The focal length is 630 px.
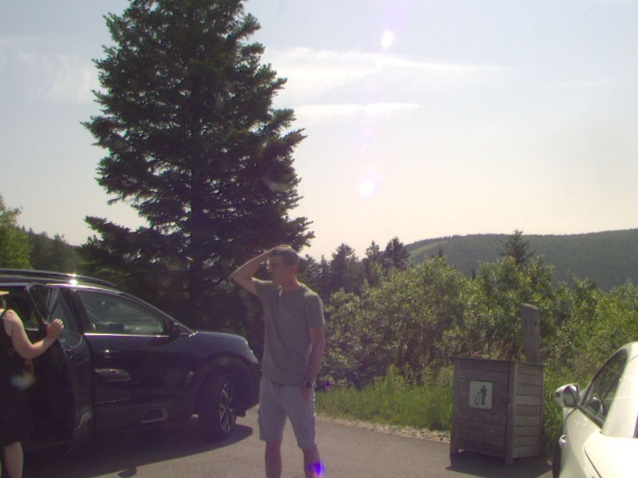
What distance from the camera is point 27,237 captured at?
19.8 metres

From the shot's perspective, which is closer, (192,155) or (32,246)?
(192,155)

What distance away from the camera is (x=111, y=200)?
1746 cm

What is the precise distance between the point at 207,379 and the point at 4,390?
2.55m

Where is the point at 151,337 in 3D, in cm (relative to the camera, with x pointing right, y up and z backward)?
(-159, -90, -595)

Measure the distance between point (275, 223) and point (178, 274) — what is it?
408 centimetres

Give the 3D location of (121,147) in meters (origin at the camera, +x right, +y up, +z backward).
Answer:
(-4.52, 2.01, -14.70)

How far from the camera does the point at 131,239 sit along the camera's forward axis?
15.4 m

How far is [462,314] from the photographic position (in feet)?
68.6

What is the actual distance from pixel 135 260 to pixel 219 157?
3455 millimetres

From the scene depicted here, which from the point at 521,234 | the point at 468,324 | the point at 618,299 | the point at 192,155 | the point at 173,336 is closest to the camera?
the point at 173,336

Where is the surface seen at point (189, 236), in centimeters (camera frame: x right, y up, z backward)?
(-323, 5, -1573)

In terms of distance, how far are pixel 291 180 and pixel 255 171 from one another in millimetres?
1447

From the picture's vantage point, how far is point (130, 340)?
5841 millimetres

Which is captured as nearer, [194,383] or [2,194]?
[194,383]

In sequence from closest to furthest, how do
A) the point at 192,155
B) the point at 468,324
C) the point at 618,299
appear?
the point at 192,155
the point at 618,299
the point at 468,324

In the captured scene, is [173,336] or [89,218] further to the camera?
[89,218]

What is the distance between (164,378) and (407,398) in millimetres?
3451

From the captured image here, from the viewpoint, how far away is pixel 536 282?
68.7 feet

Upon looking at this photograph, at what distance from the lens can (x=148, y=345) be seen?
240 inches

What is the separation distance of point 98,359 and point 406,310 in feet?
54.1

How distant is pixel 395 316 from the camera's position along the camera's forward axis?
2221 centimetres

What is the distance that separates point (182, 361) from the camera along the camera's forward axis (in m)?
6.26
